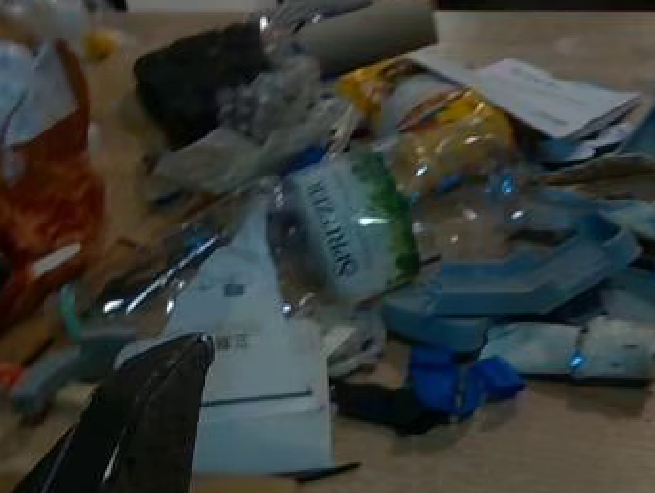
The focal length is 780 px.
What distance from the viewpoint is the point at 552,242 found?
32.8 cm

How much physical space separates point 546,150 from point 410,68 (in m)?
0.086

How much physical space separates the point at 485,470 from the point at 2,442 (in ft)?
0.578

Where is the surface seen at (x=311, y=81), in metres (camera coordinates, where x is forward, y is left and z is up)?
(0.395, 0.008, 0.082)

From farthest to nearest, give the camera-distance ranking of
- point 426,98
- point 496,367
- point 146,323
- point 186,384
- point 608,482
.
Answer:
point 426,98 > point 146,323 > point 496,367 > point 608,482 > point 186,384

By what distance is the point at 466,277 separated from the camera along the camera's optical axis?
1.034ft

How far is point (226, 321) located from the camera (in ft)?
0.890

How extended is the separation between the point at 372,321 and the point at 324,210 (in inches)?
1.89

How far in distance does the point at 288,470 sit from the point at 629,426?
115 millimetres

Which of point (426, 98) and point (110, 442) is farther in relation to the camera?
point (426, 98)

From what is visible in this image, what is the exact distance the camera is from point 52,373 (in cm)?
29.9

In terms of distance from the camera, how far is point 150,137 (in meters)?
0.500

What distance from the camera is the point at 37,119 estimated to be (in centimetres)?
36.5

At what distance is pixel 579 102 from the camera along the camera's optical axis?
0.441 m

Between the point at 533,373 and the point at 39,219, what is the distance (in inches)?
8.84

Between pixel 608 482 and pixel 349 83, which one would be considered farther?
pixel 349 83

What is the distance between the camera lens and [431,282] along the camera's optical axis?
31.3 cm

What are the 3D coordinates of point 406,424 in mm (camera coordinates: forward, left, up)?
(267, -27, -61)

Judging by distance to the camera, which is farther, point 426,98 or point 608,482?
point 426,98

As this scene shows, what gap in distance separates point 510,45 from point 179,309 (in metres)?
0.380

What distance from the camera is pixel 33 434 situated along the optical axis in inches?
11.66

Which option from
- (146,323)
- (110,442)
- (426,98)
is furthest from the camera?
(426,98)

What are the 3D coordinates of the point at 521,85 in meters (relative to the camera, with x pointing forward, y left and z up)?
(0.467, -0.118, 0.097)
